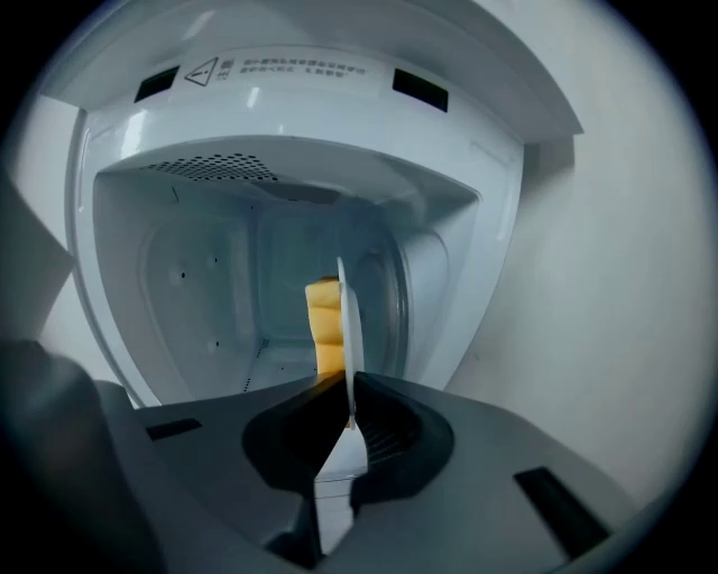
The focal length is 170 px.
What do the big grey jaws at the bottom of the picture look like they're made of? They look like they're made of smooth plastic.
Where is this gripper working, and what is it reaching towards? It is reaching towards the open inside of what looks like a white microwave oven.
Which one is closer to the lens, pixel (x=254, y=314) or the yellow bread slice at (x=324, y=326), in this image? the yellow bread slice at (x=324, y=326)
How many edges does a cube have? A cube has twelve edges.
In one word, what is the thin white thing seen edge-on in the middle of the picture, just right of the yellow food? Plate
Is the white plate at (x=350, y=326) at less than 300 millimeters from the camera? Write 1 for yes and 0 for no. 1
